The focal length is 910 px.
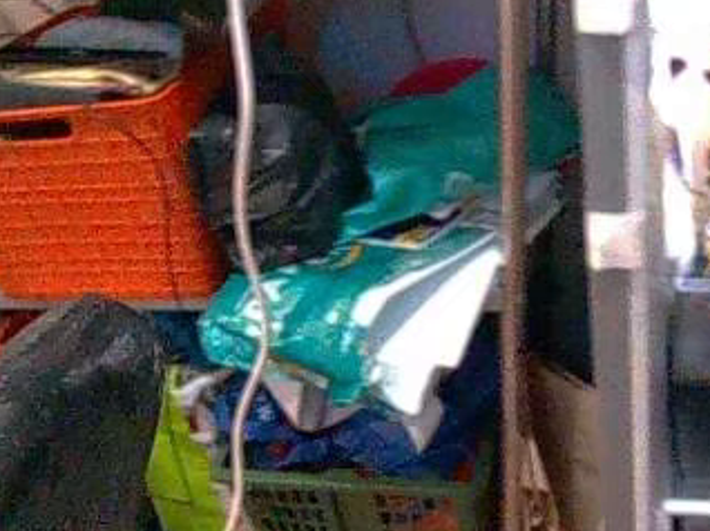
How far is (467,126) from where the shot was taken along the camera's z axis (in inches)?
32.50

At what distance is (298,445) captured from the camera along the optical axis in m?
0.911

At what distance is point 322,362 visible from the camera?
0.726 metres

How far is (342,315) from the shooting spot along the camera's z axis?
28.39 inches

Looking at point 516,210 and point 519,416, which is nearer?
point 516,210

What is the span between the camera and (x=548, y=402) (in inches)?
34.93

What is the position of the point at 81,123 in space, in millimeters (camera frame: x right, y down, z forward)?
(-221, -114, 739)

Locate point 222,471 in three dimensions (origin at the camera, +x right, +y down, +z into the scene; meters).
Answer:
(-0.139, 0.217, 0.948)

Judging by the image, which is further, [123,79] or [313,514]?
[313,514]

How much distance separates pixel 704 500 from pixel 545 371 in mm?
277

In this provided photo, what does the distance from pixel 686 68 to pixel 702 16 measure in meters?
0.038

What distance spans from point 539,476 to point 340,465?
0.201m

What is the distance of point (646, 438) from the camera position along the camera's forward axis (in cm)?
56.6

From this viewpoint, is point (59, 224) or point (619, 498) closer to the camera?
point (619, 498)

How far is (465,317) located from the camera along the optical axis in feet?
2.355

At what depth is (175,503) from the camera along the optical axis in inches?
39.85

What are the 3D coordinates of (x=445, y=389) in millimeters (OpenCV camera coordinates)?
(87, 120, 866)

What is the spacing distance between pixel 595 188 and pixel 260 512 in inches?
23.86

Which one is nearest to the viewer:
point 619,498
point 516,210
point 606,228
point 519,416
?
point 606,228

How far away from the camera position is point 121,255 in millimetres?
811

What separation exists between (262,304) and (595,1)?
1.239 feet

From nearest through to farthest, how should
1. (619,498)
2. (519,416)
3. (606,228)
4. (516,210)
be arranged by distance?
(606,228), (619,498), (516,210), (519,416)
